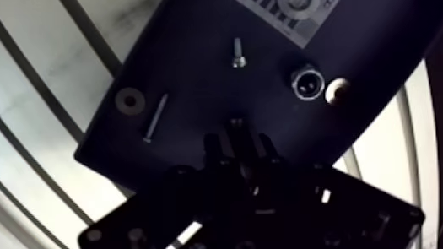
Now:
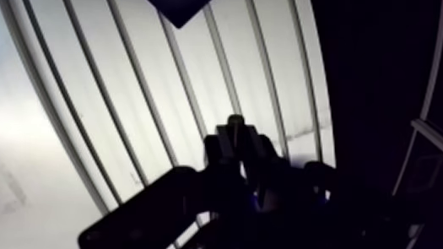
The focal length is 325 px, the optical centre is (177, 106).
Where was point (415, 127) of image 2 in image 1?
out of view
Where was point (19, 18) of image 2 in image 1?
[12, 215]
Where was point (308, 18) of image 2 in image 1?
[429, 153]
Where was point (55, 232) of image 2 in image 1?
out of view
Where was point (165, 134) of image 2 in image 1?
out of view
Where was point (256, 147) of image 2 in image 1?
on the gripper
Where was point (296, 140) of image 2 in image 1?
out of view
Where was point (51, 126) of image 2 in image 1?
out of view
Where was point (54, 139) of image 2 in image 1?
out of view
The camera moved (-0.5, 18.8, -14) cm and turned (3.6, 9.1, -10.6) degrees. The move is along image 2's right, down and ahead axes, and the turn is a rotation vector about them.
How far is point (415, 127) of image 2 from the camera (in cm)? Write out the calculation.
In image 1: out of view, so can't triangulate
Estimated depth: about 145.2 cm
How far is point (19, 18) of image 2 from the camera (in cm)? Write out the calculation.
In image 1: (12, 215)
Lens distortion: too large to triangulate
Estimated depth: about 35.7 cm
